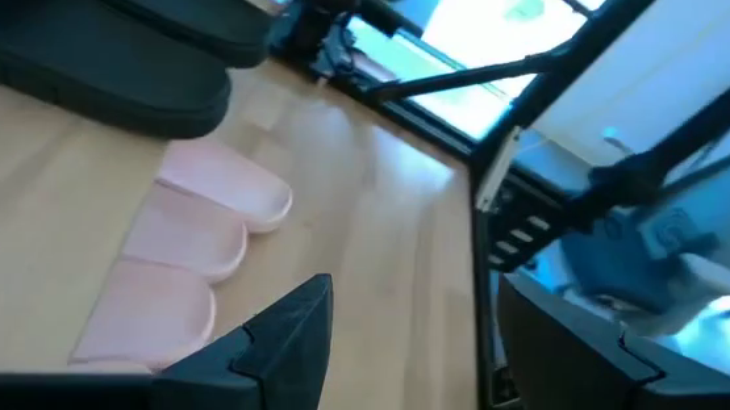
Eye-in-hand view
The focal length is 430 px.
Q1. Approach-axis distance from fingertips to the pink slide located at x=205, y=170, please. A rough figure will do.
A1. 33 cm from the fingertips.

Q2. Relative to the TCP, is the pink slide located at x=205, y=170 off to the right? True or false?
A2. False

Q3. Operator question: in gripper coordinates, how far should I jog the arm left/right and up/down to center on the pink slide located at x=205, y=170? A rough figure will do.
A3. Move the gripper 18 cm left and 5 cm down.

